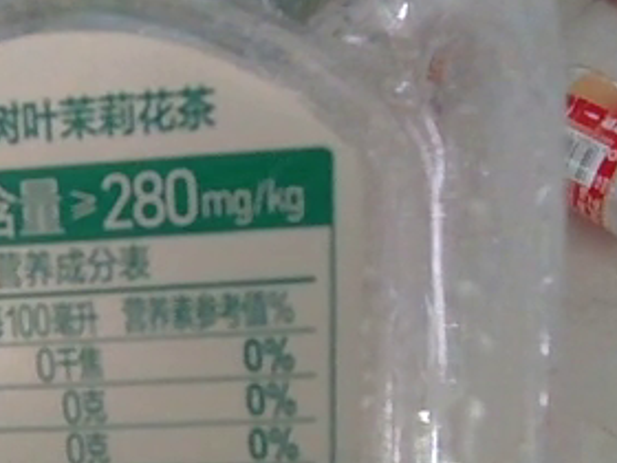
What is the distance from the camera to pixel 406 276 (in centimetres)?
5.6

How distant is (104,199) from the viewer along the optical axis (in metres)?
0.05

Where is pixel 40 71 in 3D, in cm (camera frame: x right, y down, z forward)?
(-1.6, -1.0, 5.2)

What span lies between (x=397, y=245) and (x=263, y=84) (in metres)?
0.01

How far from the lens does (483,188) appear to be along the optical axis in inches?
2.33

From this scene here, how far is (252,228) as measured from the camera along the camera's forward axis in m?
0.05

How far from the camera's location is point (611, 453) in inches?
15.10

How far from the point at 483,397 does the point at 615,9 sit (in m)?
0.52

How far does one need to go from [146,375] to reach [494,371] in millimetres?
24

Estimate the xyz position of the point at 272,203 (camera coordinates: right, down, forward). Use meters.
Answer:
(-0.002, -0.002, 0.053)

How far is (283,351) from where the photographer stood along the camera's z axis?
5.4 centimetres

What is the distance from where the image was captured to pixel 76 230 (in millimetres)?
53

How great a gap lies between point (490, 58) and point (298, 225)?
0.02 metres

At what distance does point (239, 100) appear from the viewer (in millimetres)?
52

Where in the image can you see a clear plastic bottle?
(122, 316)
